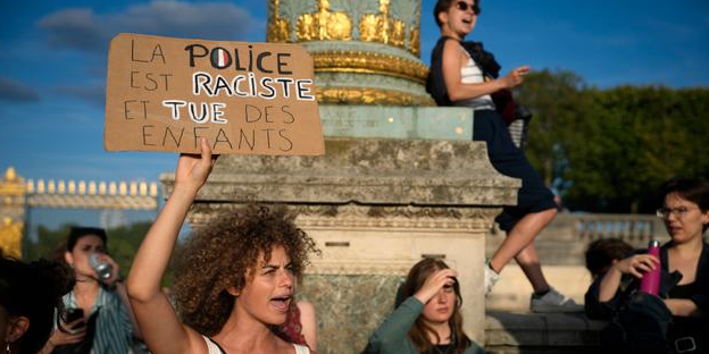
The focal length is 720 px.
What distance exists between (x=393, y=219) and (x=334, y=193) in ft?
1.17

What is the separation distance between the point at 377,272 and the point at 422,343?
1.69 ft

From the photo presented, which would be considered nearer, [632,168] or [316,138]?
[316,138]

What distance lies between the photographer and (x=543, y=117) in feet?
143

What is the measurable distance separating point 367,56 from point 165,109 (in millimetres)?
2189

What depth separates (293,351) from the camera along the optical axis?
267 centimetres

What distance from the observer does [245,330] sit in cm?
257

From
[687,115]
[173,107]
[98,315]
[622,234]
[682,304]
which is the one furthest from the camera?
[687,115]

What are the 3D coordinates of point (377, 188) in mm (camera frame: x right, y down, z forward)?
(122, 63, 3779)

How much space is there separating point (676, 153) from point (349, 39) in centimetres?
3583

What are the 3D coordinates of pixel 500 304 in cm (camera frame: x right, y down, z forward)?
(188, 164, 925)

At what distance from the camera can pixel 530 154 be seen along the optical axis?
4300 centimetres

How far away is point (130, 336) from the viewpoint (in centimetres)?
441

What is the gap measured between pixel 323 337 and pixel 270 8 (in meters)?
2.28

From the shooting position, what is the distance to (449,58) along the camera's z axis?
175 inches

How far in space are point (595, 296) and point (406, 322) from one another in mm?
1284

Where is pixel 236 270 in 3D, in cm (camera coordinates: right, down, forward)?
(-42, 34, 259)

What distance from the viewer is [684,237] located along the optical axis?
3.66m

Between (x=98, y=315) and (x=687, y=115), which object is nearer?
(x=98, y=315)

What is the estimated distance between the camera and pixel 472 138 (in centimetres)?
427

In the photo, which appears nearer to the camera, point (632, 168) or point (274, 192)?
point (274, 192)

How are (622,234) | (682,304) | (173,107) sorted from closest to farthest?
(173,107) → (682,304) → (622,234)

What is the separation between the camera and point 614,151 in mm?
39798
